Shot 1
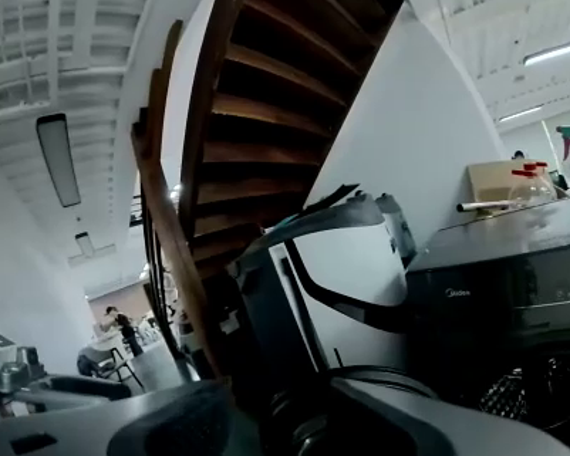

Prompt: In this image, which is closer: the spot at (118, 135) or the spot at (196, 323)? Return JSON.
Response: {"estimate": "spot at (196, 323)"}

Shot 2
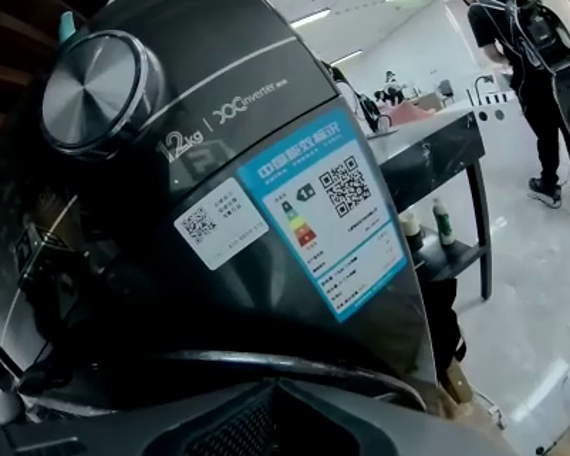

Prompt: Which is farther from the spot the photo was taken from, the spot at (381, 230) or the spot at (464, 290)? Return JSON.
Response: {"estimate": "spot at (464, 290)"}

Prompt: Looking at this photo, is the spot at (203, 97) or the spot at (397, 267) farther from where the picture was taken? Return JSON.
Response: {"estimate": "spot at (397, 267)"}

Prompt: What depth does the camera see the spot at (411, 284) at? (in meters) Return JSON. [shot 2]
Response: {"estimate_m": 0.15}

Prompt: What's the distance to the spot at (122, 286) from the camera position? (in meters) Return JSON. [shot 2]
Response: {"estimate_m": 0.11}

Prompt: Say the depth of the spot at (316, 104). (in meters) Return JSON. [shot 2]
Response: {"estimate_m": 0.11}

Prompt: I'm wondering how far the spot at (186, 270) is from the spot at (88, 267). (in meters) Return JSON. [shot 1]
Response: {"estimate_m": 3.79}

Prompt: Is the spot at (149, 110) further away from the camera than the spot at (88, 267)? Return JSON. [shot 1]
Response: {"estimate": false}

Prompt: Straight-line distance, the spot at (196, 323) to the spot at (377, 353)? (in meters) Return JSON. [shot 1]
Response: {"estimate_m": 1.21}

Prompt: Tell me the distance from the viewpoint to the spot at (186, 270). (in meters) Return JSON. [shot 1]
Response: {"estimate_m": 1.38}

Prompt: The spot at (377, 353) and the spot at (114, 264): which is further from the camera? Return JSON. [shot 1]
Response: {"estimate": "spot at (114, 264)"}

